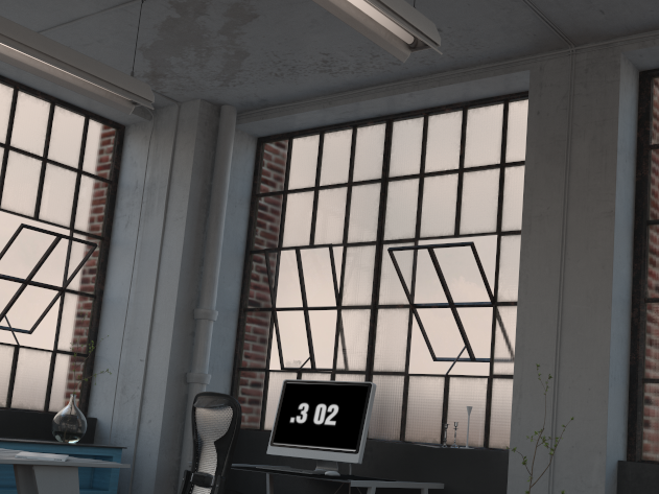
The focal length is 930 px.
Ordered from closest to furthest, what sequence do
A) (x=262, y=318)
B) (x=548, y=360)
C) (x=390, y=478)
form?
(x=548, y=360), (x=390, y=478), (x=262, y=318)

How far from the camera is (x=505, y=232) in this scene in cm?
579

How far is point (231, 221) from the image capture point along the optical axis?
277 inches

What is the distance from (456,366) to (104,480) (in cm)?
3018

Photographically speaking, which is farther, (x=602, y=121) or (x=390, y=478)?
(x=390, y=478)

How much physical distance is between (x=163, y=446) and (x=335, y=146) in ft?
8.11

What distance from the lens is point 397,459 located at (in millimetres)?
5739

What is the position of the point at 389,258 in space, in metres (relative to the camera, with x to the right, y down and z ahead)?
(0.41, 0.08, 6.32)

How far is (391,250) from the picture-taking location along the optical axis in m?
5.92

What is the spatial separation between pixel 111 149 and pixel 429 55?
2.80 meters

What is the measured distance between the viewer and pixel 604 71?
17.3 ft

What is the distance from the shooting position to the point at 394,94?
20.3 ft

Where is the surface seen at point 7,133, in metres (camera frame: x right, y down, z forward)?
(-2.24, -0.79, 6.57)

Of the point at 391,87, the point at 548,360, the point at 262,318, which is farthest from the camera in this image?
the point at 262,318

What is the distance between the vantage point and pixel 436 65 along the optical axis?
5875mm

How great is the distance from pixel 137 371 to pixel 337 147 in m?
2.17

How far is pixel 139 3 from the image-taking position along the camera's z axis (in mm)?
5431

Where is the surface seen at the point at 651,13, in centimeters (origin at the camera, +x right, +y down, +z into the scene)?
(172, -125, 494)

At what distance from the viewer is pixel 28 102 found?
671cm

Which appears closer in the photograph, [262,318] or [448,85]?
[448,85]

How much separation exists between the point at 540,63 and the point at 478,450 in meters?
2.34

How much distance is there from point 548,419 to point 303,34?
267cm

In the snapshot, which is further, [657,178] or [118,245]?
[118,245]
